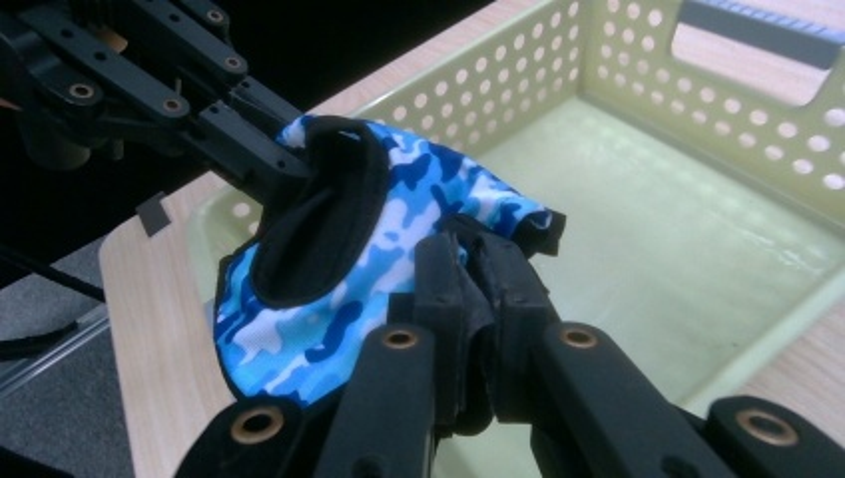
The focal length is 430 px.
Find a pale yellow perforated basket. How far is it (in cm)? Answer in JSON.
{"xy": [688, 168], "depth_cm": 26.5}
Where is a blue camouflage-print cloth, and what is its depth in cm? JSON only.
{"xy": [289, 347], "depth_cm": 9.6}
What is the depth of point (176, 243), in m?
0.334
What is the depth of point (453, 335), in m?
0.072
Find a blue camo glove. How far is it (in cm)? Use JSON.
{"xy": [311, 277], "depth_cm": 10.1}
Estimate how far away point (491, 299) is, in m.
0.079
